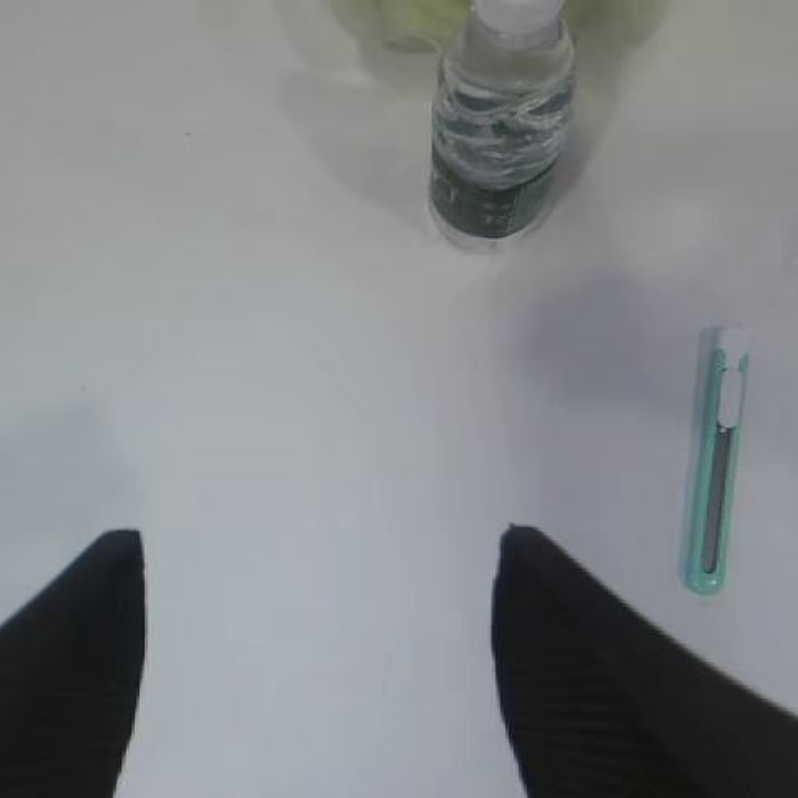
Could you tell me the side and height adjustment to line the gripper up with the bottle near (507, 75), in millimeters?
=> right 73, then up 66
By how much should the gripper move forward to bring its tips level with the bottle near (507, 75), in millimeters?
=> 226
